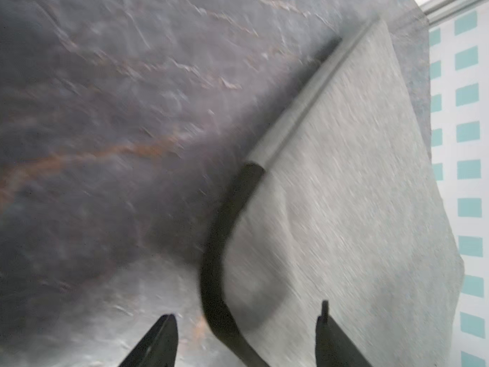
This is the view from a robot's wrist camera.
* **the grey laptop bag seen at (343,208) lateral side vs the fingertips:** right
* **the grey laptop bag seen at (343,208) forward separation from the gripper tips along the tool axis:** 7.9 cm
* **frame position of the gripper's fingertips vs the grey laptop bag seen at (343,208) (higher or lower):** lower
